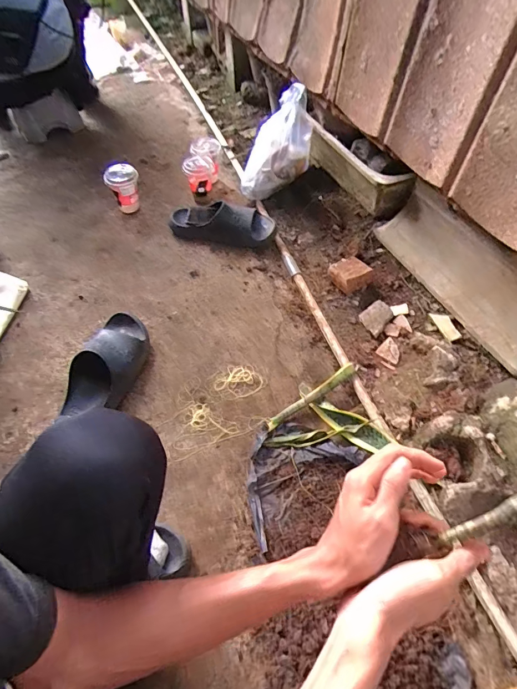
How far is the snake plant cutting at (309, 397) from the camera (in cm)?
80.2
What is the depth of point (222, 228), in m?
1.05
